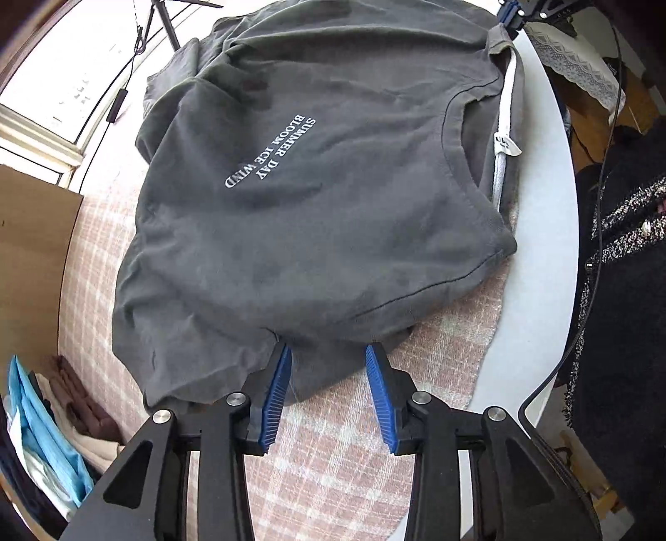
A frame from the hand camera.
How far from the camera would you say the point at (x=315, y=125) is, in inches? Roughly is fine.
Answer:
7 in
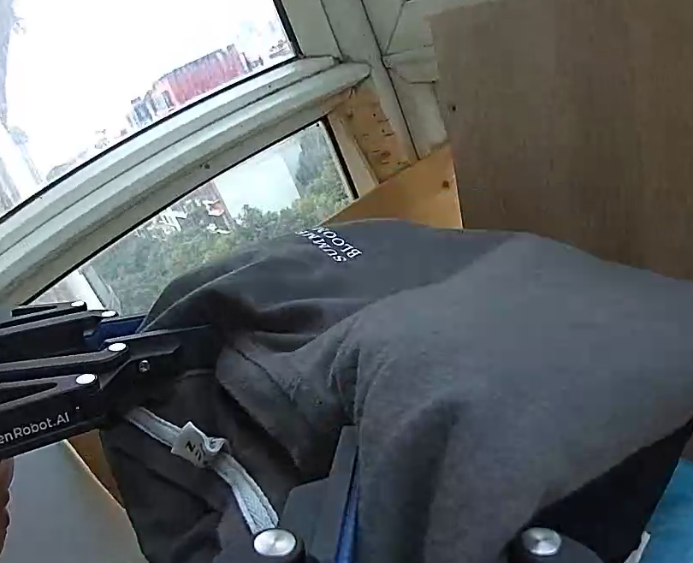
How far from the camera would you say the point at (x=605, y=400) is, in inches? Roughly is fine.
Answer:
4 in
